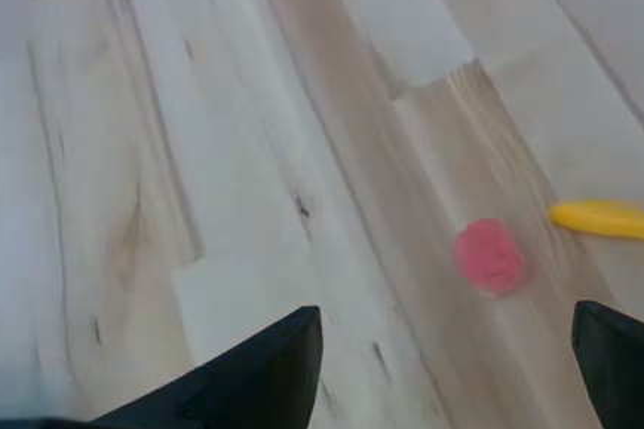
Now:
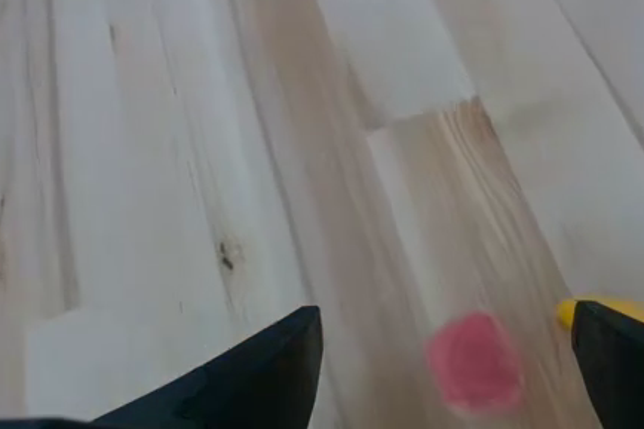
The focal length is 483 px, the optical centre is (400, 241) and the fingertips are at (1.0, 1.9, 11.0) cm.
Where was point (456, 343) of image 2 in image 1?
[475, 244]
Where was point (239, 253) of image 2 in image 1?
[312, 203]
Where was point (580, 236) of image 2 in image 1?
[566, 157]
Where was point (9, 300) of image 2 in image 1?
[156, 257]
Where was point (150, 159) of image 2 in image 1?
[235, 143]
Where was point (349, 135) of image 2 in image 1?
[380, 105]
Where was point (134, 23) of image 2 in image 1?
[202, 36]
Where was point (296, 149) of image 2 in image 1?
[341, 120]
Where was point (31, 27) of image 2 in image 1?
[128, 55]
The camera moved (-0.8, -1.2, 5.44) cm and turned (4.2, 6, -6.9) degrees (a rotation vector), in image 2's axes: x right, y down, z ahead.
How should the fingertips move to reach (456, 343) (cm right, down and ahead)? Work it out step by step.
Same point in image 1: (475, 244)
Lens distortion: small
Corrected for the turn = (475, 244) rotated by (-4.2, -6, 6.9) degrees = (421, 285)
Shift in y = 285 - 343 = -58 px
Pixels from centre = 285 - 241 = 44 px
Depth = (focal length * move down - pixels from centre * move ahead) / shift = (483 * (-1.2) - 44 * 5.44) / (-58) = (-579.6 - 239.36) / (-58) = -818.96 / (-58) = 14.1 cm
Right of the camera = (x - centre x) * depth / focal length = (456 - 400) * 14.1 / 483 = 1.6 cm
Down from the camera = (y - centre y) * depth / focal length = (343 - 241) * 14.1 / 483 = 3.0 cm
From the fingertips = (right, down, depth) - fingertips = (1.6, 3.0, 14.1) - (1.0, 1.9, 11.0) = (0.6, 1.1, 3.1) cm
If I closed now, would that point be between the fingertips? no
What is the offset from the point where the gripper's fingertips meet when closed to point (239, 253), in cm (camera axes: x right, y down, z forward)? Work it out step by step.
Same point in image 1: (312, 203)
Lens distortion: small
Corrected for the turn = (312, 203) rotated by (-4.2, -6, 6.9) degrees = (262, 224)
Shift in y = 224 - 253 = -29 px
Pixels from centre = 224 - 241 = -17 px
Depth = (focal length * move down - pixels from centre * move ahead) / shift = (483 * (-1.2) - (-17) * 5.44) / (-29) = (-579.6 - (-92.48)) / (-29) = -487.12 / (-29) = 16.8 cm
Right of the camera = (x - centre x) * depth / focal length = (239 - 400) * 16.8 / 483 = -5.6 cm
Down from the camera = (y - centre y) * depth / focal length = (253 - 241) * 16.8 / 483 = 0.4 cm
From the fingertips = (right, down, depth) - fingertips = (-5.6, 0.4, 16.8) - (1.0, 1.9, 11.0) = (-6.6, -1.5, 5.8) cm
If I closed now, would that point be between the fingertips? no
